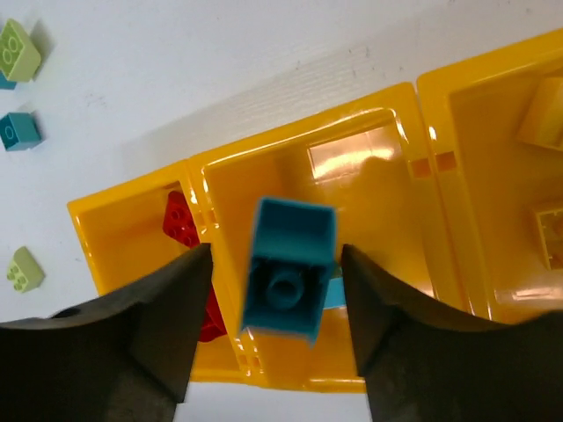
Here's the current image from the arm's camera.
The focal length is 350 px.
<question>What is the current distance between the fingertips and the teal-blue brick @ (18,131)? (in centimetres)</question>
<answer>34.7</answer>
<question>Question for the scene: gripper goes 29 centimetres ahead in its facing direction — is the pale green lego @ (26,274) still beyond it?</question>
<answer>No.</answer>
<question>Sideways distance, fingertips to the pale green lego @ (26,274)? (in centimetres)</question>
<answer>31.3 left</answer>
